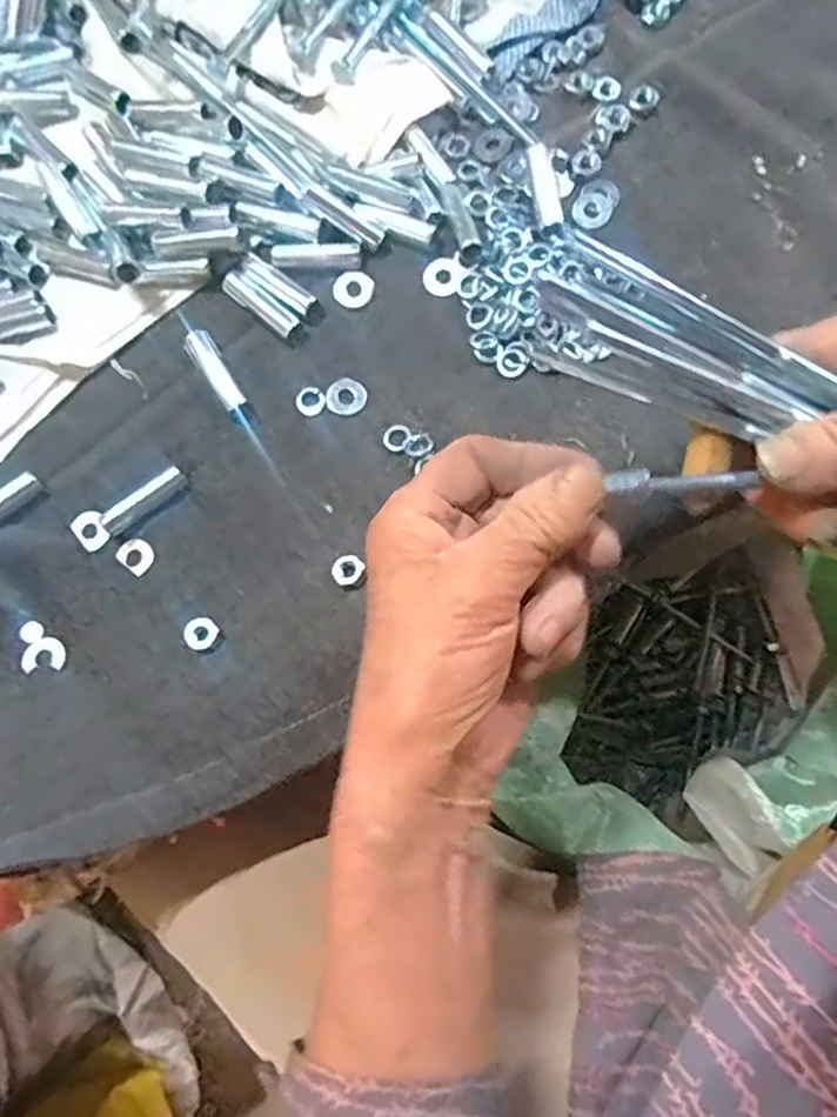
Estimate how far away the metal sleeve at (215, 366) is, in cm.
35.4
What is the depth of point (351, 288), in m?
0.363
